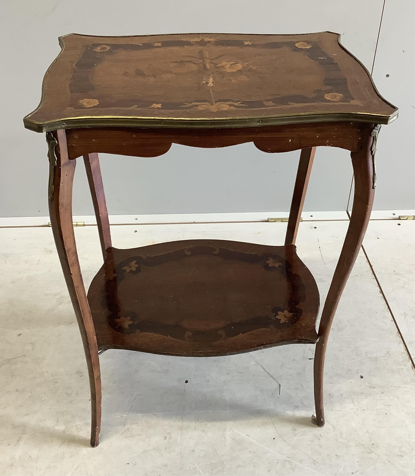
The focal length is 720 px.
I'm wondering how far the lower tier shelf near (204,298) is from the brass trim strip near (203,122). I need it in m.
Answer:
0.5 metres
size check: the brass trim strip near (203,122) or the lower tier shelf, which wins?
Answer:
the brass trim strip
